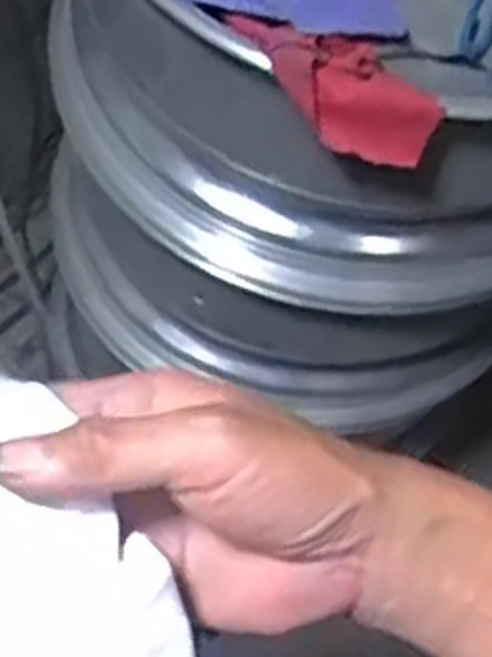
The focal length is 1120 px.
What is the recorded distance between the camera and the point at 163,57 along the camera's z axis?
755 mm

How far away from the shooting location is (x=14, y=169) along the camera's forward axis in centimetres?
117.5

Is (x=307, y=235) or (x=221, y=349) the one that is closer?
(x=307, y=235)

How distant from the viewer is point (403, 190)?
0.75m

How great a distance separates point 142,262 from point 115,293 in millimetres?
67

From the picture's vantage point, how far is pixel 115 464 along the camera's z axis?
334 mm

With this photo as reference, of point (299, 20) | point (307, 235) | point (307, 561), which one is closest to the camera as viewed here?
point (307, 561)

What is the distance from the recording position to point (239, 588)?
37.3 cm

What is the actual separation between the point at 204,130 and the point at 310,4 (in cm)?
12.8

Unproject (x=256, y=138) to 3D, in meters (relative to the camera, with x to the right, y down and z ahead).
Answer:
(0.006, -0.122, 0.752)

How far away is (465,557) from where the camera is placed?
1.203 feet

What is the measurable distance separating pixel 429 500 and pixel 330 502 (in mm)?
39

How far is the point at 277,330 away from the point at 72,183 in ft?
0.72

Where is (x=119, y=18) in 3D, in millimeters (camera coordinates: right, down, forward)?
(-86, -205, 767)

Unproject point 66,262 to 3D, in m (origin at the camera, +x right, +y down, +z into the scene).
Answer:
(-0.165, -0.060, 1.029)

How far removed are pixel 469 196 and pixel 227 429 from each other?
0.47 meters

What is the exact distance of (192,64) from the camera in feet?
2.44

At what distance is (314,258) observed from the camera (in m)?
0.82

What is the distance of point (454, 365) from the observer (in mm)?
991

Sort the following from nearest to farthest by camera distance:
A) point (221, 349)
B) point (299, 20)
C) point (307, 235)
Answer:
point (299, 20) < point (307, 235) < point (221, 349)

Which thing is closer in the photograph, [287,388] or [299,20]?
[299,20]

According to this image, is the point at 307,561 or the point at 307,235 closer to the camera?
the point at 307,561

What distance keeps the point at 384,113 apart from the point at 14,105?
0.58 m
